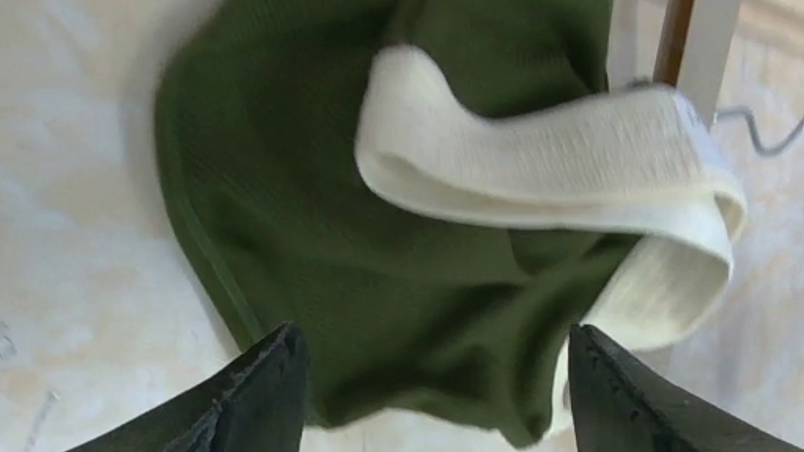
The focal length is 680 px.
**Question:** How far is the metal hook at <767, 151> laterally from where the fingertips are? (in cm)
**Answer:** 17.0 centimeters to the right

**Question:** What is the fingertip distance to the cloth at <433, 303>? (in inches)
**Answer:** 3.6 inches

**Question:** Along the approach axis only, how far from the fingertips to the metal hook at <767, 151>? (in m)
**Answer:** 0.186 meters

